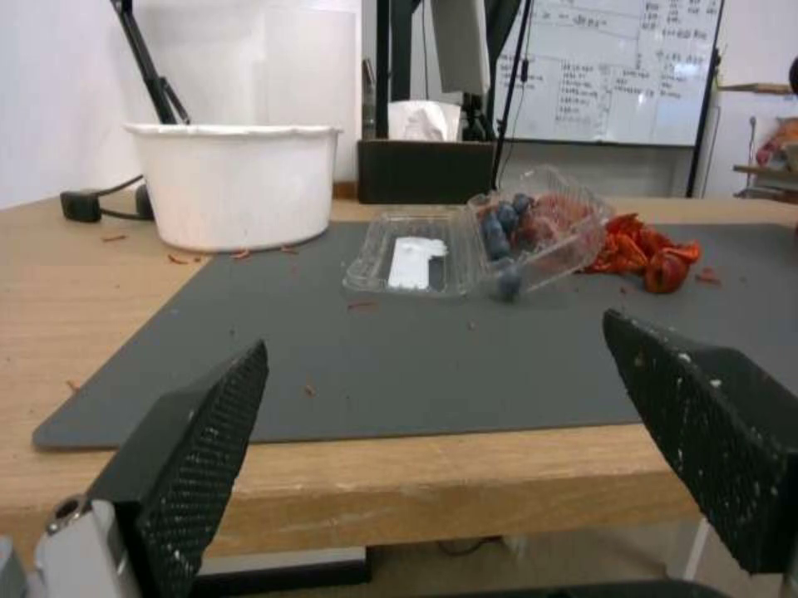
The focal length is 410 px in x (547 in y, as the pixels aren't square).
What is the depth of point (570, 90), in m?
2.446
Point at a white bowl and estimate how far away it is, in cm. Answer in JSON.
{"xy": [231, 188], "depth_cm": 38.1}
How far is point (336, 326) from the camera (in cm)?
27.1
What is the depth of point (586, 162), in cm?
272.7
